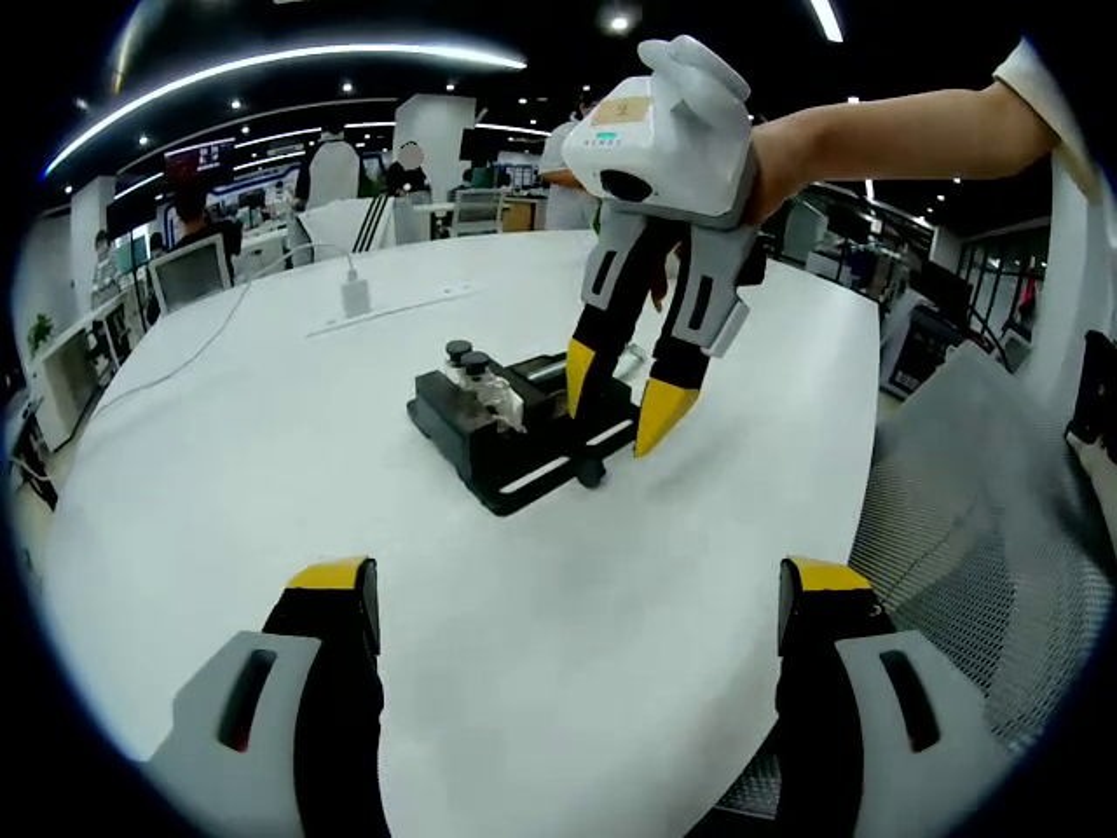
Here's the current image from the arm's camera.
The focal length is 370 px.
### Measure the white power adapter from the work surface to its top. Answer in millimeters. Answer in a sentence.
The white power adapter stands 53mm high.

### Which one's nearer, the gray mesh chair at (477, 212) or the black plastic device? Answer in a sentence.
The nearer to the camera, of the gray mesh chair at (477, 212) and the black plastic device, is the black plastic device.

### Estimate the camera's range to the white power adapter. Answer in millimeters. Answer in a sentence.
The camera's distance to the white power adapter comes out to 419mm.

